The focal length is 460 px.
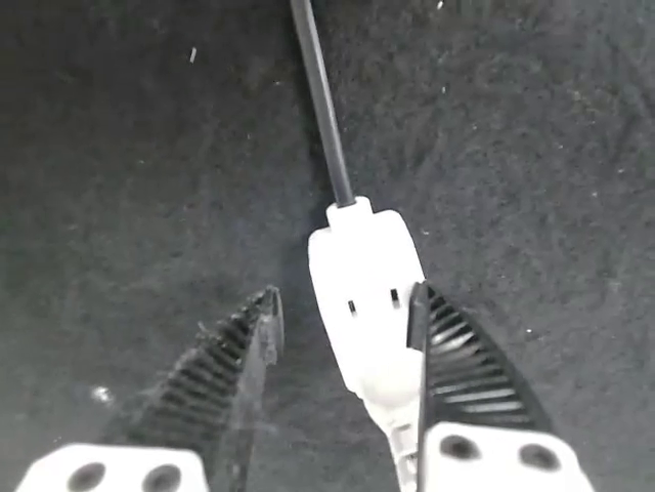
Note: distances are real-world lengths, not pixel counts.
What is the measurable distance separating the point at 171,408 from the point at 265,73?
0.258ft

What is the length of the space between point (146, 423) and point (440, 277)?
0.095 metres

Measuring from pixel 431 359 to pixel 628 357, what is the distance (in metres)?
0.112

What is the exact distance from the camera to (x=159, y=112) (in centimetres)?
11.7

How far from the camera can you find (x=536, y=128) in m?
0.125

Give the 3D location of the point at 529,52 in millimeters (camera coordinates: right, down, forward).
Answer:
(51, -46, 116)

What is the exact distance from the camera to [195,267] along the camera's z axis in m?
0.137

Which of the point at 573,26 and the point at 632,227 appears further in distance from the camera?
the point at 632,227

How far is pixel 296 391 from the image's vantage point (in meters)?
0.163

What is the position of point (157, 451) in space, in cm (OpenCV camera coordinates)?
(-2.6, 3.4, 7.5)

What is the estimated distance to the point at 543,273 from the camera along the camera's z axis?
0.147 metres

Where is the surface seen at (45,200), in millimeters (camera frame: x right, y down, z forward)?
(-74, -10, 125)

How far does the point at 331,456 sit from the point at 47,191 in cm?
13.5

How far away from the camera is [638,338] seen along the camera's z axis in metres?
0.164

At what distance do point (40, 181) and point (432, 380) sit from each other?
0.109m

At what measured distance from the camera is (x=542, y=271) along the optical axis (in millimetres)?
147

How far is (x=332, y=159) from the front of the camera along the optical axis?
4.81 inches

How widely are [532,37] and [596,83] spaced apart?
0.88 inches

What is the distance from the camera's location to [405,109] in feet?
0.395

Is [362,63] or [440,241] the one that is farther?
[440,241]
